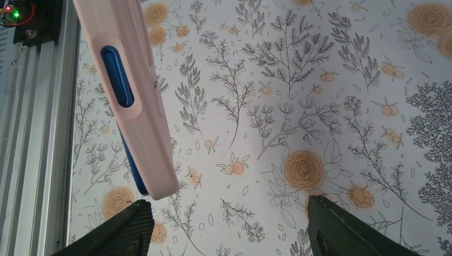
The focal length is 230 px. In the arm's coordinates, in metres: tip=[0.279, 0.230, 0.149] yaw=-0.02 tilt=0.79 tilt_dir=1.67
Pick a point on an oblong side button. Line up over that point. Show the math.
Oblong side button: pixel (110, 56)
Where the gripper would land: (250, 211)
Offset right in the image ≈ -0.031 m
Offset up in the image ≈ 0.045 m
Image right, in the arm's axes = (cos(yaw), sin(yaw)) = (cos(-0.02), sin(-0.02)) = (1.000, -0.020)
Image up, in the arm's axes = (-sin(yaw), cos(yaw)) = (0.020, 1.000)
Move = offset right × image right + offset up × image up = -0.031 × (1.000, -0.020) + 0.045 × (0.020, 1.000) = (-0.030, 0.046) m
Goal = tip + move = (0.279, 0.230) + (-0.030, 0.046) = (0.249, 0.276) m
Distance to move = √((-0.030)² + 0.046²) = 0.055 m
Lined up before moving (within 0.02 m)? 0.055 ≥ 0.02, so no
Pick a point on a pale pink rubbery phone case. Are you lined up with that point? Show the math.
Pale pink rubbery phone case: pixel (112, 18)
Where the gripper would land: (250, 211)
Offset right in the image ≈ -0.028 m
Offset up in the image ≈ 0.053 m
Image right, in the arm's axes = (cos(yaw), sin(yaw)) = (cos(-0.02), sin(-0.02)) = (1.000, -0.020)
Image up, in the arm's axes = (-sin(yaw), cos(yaw)) = (0.020, 1.000)
Move = offset right × image right + offset up × image up = -0.028 × (1.000, -0.020) + 0.053 × (0.020, 1.000) = (-0.027, 0.054) m
Goal = tip + move = (0.279, 0.230) + (-0.027, 0.054) = (0.252, 0.284) m
Distance to move = √((-0.027)² + 0.054²) = 0.060 m
Lined up (within 0.02 m)? 0.060 ≥ 0.02, so no
